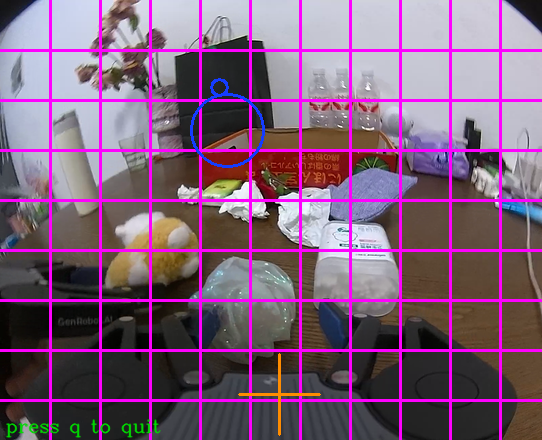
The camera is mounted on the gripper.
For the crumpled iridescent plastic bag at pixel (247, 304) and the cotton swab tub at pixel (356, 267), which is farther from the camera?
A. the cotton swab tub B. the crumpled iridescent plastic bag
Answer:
A
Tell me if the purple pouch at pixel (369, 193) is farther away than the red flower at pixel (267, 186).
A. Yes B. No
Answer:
B
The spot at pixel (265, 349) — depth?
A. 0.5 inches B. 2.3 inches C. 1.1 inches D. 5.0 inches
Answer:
D
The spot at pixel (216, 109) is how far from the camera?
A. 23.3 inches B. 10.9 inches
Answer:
A
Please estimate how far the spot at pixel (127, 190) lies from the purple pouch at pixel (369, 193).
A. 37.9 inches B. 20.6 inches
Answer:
B
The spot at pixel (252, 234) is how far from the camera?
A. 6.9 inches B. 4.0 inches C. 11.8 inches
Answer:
C
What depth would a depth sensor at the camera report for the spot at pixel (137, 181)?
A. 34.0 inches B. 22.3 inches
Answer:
B
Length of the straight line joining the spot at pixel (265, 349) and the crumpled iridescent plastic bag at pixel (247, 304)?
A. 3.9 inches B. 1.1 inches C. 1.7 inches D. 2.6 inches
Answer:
B
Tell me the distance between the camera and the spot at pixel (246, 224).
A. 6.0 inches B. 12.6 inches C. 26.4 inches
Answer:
B
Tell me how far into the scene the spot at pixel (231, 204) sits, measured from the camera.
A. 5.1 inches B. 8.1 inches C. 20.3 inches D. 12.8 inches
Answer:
D
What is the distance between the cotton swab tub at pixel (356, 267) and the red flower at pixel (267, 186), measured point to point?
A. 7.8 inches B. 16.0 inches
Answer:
A
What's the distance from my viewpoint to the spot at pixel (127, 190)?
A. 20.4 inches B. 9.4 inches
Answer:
A
